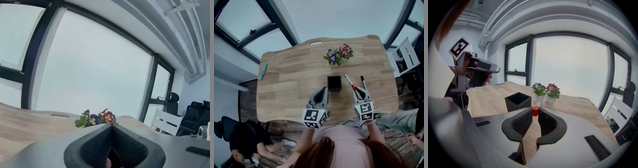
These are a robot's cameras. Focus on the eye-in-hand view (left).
(1) distance from camera to the spot at x=62, y=130?
Options: 376 millimeters | 230 millimeters
Solution: 376 millimeters
(2) distance from camera to the spot at x=50, y=88?
Options: 473 millimeters | 790 millimeters
Solution: 790 millimeters
(3) distance from camera to the spot at x=111, y=55?
Options: 1034 millimeters | 558 millimeters
Solution: 1034 millimeters
(4) distance from camera to the spot at x=128, y=141?
Options: 69 millimeters | 43 millimeters
Solution: 69 millimeters
(5) distance from camera to the spot at x=102, y=108?
Options: 636 millimeters | 1071 millimeters
Solution: 1071 millimeters
